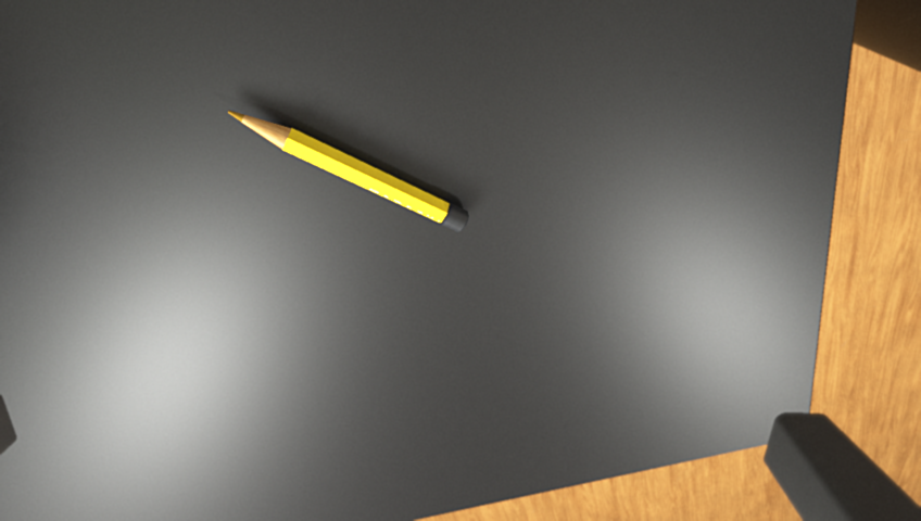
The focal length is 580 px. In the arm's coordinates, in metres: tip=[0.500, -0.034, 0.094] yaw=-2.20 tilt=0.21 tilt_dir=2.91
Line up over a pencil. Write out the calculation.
Pencil: at (358, 172)
Where the gripper would land: (406, 58)
Offset right in the picture ≈ -0.020 m
Offset up in the picture ≈ -0.043 m
Picture right, in the arm's axes = (cos(yaw), sin(yaw)) = (cos(-2.20), sin(-2.20)) = (-0.589, -0.808)
Picture up, in the arm's axes = (-sin(yaw), cos(yaw)) = (0.808, -0.589)
Move = offset right · picture right + offset up · picture up = -0.020 · (-0.589, -0.808) + (-0.043) · (0.808, -0.589) = (-0.023, 0.041) m
Target = tip + move = (0.500, -0.034) + (-0.023, 0.041) = (0.477, 0.007) m
Length of the move = √((-0.023)² + 0.041²) = 0.047 m
Lined up before the move (within 0.02 m)? 0.047 ≥ 0.02, so no
